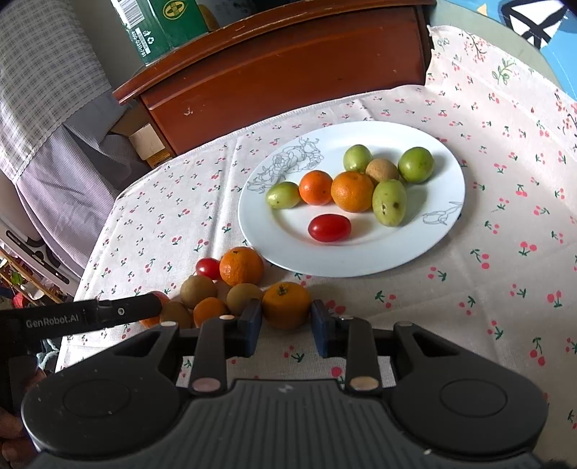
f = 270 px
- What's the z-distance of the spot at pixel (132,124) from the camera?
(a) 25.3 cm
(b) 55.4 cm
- (b) 55.4 cm
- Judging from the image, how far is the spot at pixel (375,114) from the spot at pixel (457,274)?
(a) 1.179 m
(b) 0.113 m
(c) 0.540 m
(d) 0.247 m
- (d) 0.247 m
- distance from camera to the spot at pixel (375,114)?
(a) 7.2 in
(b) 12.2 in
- (b) 12.2 in
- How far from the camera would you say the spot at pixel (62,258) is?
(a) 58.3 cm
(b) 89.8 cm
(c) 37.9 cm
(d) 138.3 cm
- (a) 58.3 cm
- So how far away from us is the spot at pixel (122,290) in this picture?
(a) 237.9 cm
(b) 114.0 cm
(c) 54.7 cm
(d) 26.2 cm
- (d) 26.2 cm
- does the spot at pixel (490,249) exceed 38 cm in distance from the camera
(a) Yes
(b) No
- (b) No
